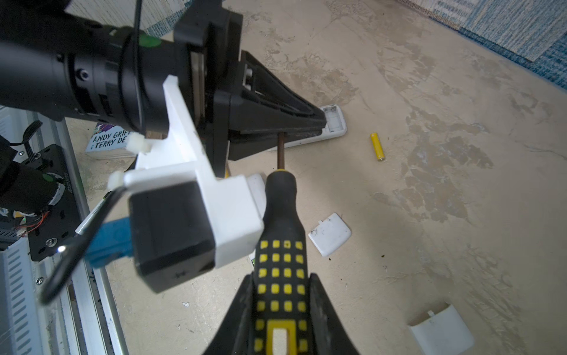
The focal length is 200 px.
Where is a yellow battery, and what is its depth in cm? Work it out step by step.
Position in the image: (376, 144)
Edge pixels: (373, 132), (382, 160)
Span in the image = sqrt((382 - 373)^2 + (160 - 132)^2) = 29 px
True span: about 4.4 cm
Depth = focal length * true span / span in the image = 200 * 4.4 / 29 = 30.3 cm
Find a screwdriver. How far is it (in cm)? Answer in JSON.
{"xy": [280, 305], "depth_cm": 7.7}
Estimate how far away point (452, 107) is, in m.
0.321
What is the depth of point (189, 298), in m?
0.260
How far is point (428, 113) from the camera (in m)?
0.322
